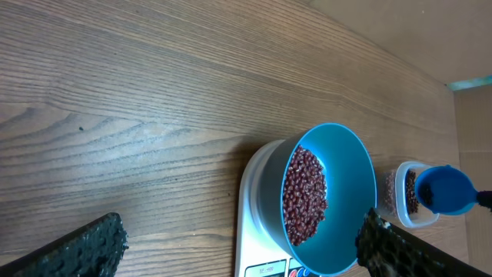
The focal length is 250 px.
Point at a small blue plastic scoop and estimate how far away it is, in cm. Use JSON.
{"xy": [447, 193], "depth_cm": 44.3}
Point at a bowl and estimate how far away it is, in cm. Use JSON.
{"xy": [325, 254], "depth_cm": 30.5}
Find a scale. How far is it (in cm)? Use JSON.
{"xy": [264, 261], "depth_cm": 31.5}
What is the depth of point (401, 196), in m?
0.431
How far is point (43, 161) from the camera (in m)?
0.217
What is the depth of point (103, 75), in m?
0.251
